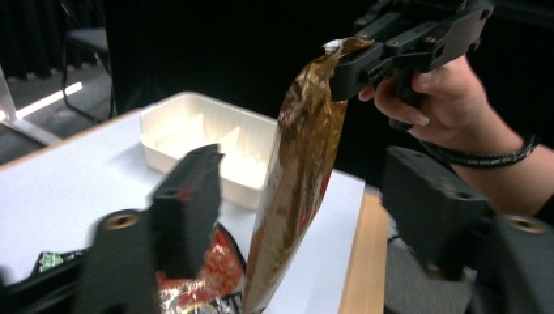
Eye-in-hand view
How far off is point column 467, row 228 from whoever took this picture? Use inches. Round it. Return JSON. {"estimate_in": 3}
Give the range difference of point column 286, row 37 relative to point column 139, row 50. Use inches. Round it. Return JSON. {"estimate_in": -14}
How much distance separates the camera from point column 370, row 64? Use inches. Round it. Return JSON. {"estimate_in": 7}
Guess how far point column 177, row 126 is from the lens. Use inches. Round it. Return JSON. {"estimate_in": 20}
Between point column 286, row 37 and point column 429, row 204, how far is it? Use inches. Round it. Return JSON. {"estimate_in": 42}
